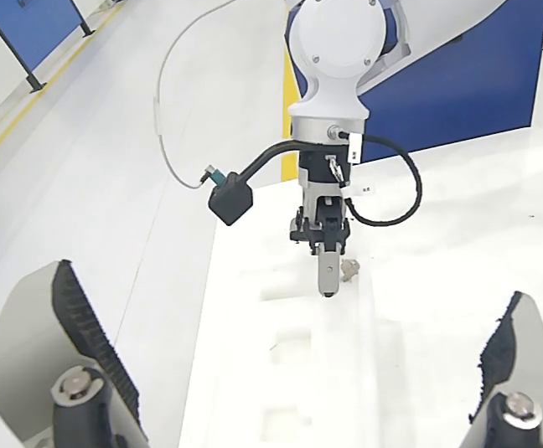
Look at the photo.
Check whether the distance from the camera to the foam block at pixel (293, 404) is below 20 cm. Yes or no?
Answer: no
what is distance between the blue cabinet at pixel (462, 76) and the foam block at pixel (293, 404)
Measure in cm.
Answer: about 60.2 cm
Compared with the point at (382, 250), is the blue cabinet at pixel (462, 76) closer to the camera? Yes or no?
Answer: no
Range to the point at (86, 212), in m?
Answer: about 2.140 m
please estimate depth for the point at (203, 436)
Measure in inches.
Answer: about 15.9 in
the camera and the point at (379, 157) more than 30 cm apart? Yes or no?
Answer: yes
